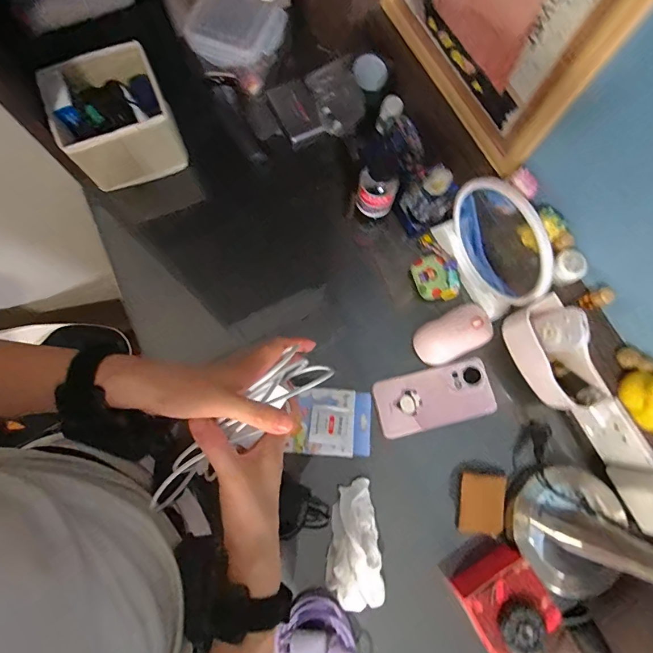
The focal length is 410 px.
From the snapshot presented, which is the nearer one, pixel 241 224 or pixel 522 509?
pixel 522 509

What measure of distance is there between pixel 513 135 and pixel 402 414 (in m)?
0.38

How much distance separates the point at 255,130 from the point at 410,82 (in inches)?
12.19

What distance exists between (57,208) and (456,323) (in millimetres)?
681

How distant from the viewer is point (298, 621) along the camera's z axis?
1.713 ft

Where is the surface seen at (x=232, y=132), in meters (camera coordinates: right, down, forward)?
(-0.178, -0.370, 0.754)

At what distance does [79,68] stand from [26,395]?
526 millimetres

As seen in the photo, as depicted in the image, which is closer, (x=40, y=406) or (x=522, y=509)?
(x=40, y=406)

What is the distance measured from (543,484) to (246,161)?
0.74 meters

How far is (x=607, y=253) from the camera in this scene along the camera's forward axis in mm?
468

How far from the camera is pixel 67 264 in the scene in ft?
2.85

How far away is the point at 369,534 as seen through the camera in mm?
542

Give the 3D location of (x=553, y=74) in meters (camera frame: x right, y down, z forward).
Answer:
(0.226, -0.252, 0.398)

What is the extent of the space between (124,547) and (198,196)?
2.049 ft

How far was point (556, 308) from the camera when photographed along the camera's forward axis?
50.6 centimetres

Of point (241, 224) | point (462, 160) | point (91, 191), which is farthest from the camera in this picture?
point (241, 224)

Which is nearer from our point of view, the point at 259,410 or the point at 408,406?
the point at 259,410

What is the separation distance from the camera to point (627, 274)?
0.46m

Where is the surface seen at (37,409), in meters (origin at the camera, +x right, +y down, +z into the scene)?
(-0.233, 0.066, 0.330)

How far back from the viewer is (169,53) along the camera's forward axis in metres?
0.69

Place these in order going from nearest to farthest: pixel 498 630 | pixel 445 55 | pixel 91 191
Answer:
pixel 498 630, pixel 445 55, pixel 91 191

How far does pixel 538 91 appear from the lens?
427mm

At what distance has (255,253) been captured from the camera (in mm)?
961
